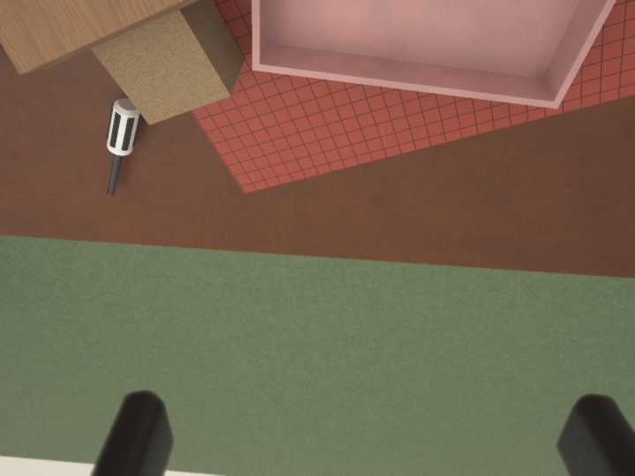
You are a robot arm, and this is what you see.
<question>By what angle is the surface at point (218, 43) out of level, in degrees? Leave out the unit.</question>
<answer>90</answer>
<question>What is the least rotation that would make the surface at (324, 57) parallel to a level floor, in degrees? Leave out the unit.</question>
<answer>90</answer>
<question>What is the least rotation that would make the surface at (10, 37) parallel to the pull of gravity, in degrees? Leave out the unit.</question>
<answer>72</answer>
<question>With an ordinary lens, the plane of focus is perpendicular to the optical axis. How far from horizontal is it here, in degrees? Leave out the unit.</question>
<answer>47</answer>
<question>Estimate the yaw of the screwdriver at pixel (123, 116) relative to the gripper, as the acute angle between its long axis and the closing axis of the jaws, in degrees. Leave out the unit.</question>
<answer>65</answer>
